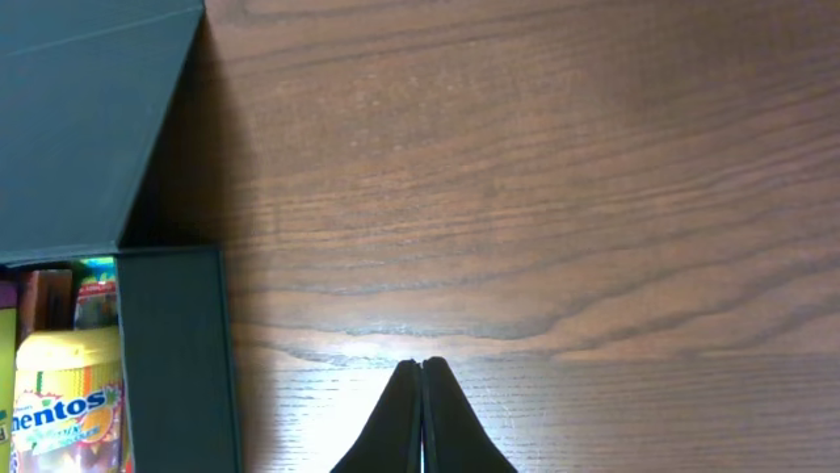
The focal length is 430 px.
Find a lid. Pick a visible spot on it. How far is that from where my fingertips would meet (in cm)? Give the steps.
Where the fingertips would meet: at (414, 391), depth ≈ 9.5 cm
Lid: at (68, 348), depth ≈ 24.5 cm
Forward = object depth - fingertip depth = 24.5 - 9.5 = 15.0 cm
Right of the fingertips ≈ -20.1 cm
Down from the fingertips ≈ 3.2 cm
Total distance = sqrt(forward^2 + right^2 + down^2) = sqrt(15.0^2 + (-20.1)^2 + 3.2^2) = 25.3 cm
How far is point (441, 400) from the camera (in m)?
0.072
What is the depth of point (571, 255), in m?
0.241
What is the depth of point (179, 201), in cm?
30.2
